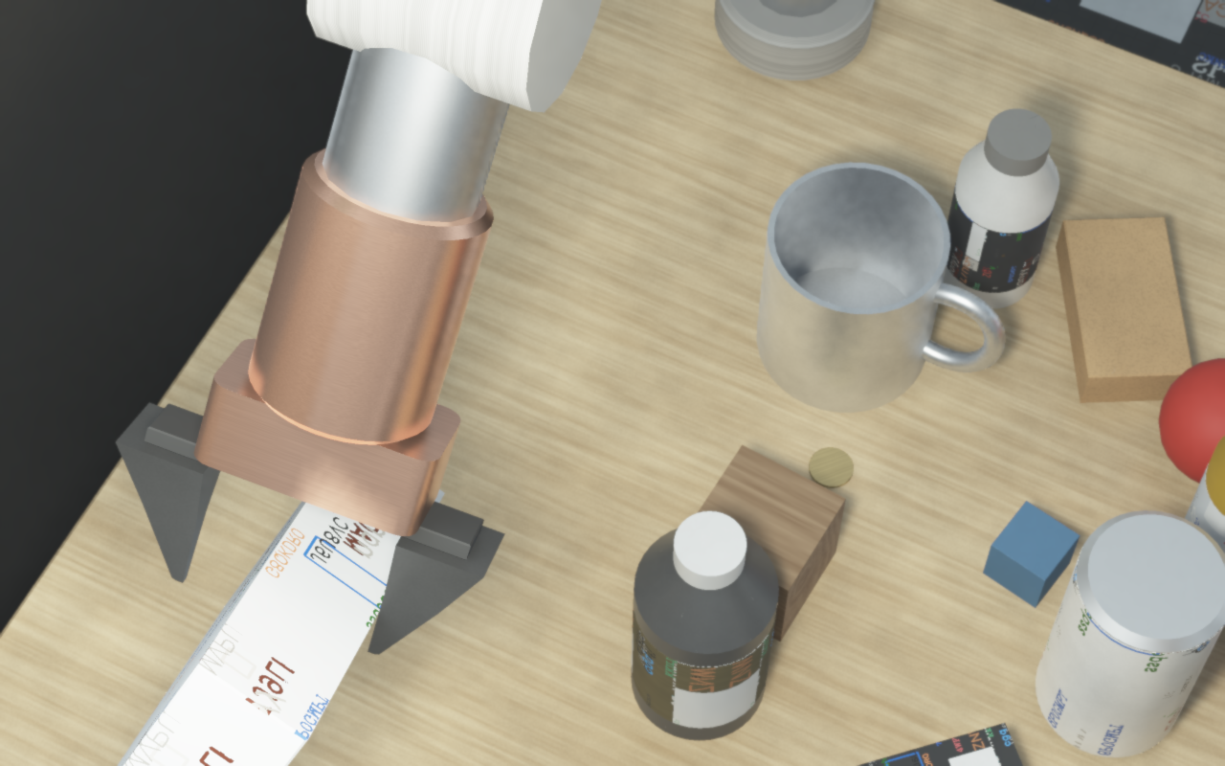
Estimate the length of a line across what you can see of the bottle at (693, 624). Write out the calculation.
True span ≈ 6.0 cm
Opposite edges: (632, 618), (772, 632)
Apparent span = sqrt((772 - 632)^2 + (632 - 618)^2) = 141 px
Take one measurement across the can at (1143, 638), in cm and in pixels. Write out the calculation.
True span ≈ 6.4 cm
Opposite edges: (1059, 607), (1205, 661)
Apparent span = sqrt((1205 - 1059)^2 + (661 - 607)^2) = 156 px
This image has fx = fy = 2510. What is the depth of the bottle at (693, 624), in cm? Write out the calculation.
Depth = focal length * true span / apparent span = 2510 * 6.0 / 141 = 106.8 cm
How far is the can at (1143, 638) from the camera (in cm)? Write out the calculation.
Depth = focal length * true span / apparent span = 2510 * 6.4 / 156 = 103.0 cm
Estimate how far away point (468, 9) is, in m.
0.705
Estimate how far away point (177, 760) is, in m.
0.763
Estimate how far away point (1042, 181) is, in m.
1.186
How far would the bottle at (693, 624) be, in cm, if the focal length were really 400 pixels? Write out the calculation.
Depth = focal length * true span / apparent span = 400 * 6.0 / 141 = 17.0 cm
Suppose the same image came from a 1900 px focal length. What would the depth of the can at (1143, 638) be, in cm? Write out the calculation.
Depth = focal length * true span / apparent span = 1900 * 6.4 / 156 = 77.9 cm
